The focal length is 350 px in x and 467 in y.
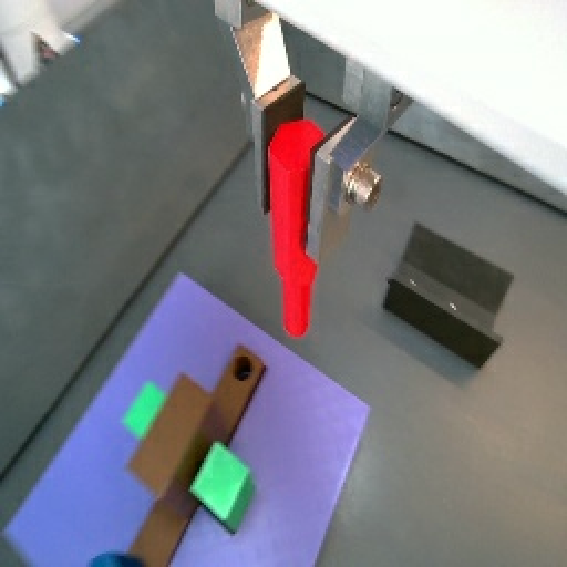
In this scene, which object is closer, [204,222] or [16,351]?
[16,351]

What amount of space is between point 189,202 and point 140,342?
188 mm

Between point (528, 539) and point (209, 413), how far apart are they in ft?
1.010

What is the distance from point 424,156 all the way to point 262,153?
473 millimetres

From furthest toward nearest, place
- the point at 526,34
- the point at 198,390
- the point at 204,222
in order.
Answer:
the point at 204,222 → the point at 198,390 → the point at 526,34

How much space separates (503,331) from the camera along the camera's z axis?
0.407 m

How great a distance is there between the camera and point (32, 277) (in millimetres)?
371

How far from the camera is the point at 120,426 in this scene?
1.054ft

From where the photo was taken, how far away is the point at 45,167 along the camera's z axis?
0.380 m

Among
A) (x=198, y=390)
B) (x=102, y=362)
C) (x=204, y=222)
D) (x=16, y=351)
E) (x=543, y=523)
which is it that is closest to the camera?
(x=198, y=390)

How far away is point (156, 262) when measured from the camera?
463mm

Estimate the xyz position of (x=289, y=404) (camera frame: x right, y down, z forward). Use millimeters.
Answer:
(11, 83, 325)

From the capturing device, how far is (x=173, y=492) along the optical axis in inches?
9.27

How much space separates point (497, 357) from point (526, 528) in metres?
0.131

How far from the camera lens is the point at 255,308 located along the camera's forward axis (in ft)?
1.419

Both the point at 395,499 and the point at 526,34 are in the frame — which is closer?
the point at 526,34

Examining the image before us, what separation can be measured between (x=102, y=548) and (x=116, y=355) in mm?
172

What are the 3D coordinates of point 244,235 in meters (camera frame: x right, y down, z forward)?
(-0.044, -0.052, 0.482)

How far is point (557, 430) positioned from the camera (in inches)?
14.04

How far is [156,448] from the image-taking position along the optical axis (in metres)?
0.234

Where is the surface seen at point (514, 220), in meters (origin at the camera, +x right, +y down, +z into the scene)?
(0.330, -0.068, 0.476)

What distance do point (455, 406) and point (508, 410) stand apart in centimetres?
5.5

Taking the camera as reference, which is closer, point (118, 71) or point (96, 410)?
point (96, 410)
